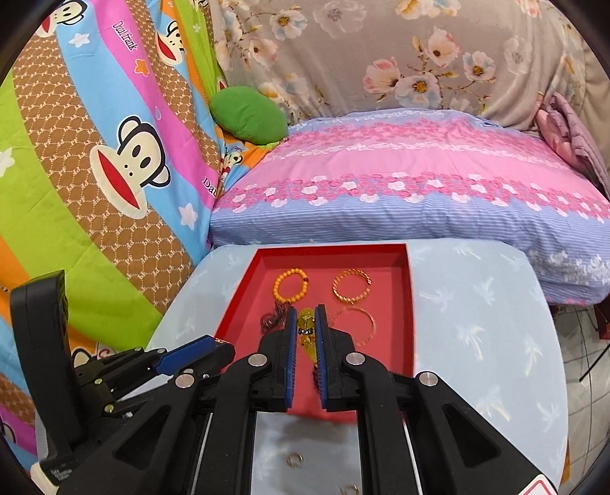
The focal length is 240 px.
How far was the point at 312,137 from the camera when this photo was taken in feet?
2.764

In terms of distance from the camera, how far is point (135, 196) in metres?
0.366

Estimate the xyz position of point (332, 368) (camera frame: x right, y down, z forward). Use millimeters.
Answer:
(9, 38, 74)

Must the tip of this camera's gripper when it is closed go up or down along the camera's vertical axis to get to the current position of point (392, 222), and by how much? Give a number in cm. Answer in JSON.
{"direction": "up", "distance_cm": 9.9}

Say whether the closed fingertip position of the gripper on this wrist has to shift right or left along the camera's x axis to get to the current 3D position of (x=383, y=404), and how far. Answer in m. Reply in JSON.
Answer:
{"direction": "right", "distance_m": 0.020}

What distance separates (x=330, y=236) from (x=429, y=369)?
32.0 cm

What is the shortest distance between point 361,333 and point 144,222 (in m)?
0.430

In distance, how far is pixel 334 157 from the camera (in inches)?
24.87

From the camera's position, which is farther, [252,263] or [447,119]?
[447,119]

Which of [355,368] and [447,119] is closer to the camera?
[355,368]

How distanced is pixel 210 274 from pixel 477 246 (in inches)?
19.77

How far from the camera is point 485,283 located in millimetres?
273

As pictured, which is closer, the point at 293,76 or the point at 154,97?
the point at 154,97

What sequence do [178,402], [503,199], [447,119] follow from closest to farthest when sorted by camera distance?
1. [178,402]
2. [503,199]
3. [447,119]

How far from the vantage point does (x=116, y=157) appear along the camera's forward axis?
32.4cm

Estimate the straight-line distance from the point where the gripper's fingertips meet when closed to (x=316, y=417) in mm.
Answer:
168

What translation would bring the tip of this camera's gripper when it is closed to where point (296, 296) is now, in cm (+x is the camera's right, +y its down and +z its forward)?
(-1.5, 2.3, 22.0)

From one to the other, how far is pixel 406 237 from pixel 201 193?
478 millimetres

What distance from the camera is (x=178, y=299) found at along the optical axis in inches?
16.51

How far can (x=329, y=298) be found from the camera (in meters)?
0.338

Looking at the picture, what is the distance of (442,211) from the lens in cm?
37.0

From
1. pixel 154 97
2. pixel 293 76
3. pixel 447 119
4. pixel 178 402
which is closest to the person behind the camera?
pixel 178 402

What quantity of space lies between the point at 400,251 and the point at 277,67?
102.4 cm

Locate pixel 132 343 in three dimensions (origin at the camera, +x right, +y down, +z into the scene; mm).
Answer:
(-328, 165, 335)

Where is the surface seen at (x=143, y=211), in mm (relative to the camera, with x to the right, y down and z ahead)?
(-321, -88, 380)

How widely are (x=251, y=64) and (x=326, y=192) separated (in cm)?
83.0

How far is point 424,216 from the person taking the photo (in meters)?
0.385
